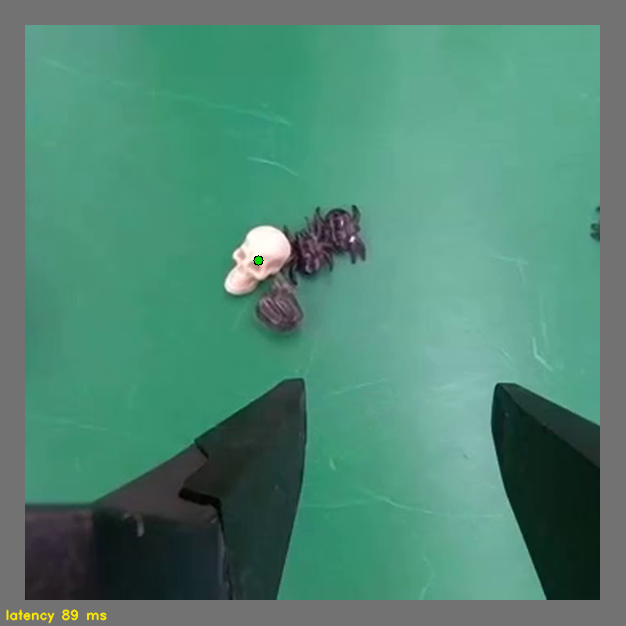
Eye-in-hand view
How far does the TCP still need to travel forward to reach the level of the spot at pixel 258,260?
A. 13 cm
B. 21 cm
A
